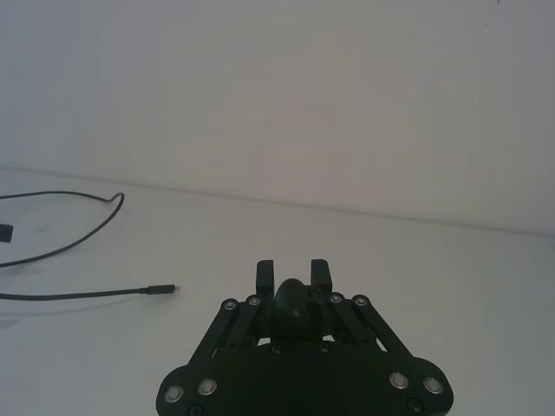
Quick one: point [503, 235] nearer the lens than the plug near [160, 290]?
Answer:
no
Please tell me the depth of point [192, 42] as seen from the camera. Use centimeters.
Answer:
56.2 cm
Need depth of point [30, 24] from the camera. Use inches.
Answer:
23.5 in
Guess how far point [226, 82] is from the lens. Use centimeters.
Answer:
58.2 cm
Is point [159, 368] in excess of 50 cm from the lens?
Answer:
no
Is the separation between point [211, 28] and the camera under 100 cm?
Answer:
yes
